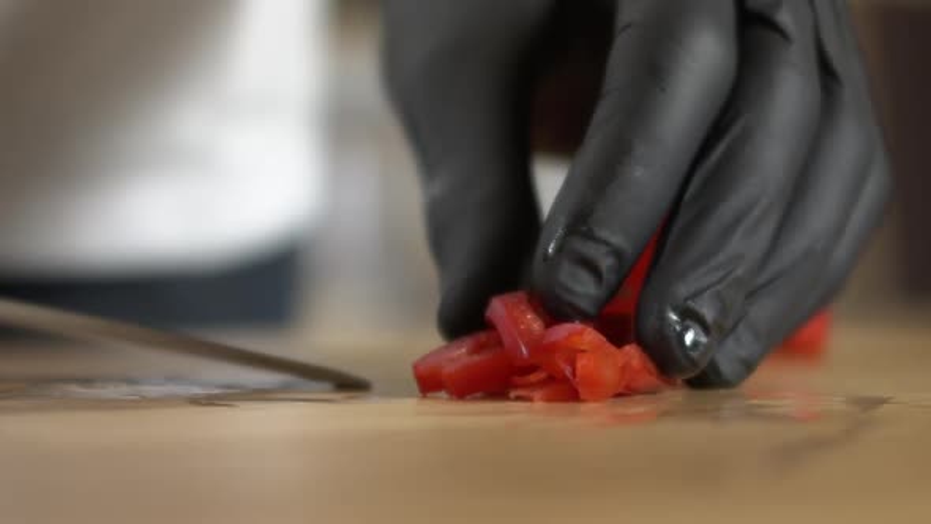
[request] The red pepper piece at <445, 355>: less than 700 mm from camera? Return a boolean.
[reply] True
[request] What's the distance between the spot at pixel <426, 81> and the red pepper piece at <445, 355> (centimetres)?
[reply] 11
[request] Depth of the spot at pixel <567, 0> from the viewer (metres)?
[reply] 0.44
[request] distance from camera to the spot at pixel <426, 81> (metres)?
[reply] 0.44
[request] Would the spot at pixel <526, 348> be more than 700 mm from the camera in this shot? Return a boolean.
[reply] False
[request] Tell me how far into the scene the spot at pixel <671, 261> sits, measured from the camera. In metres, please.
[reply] 0.35
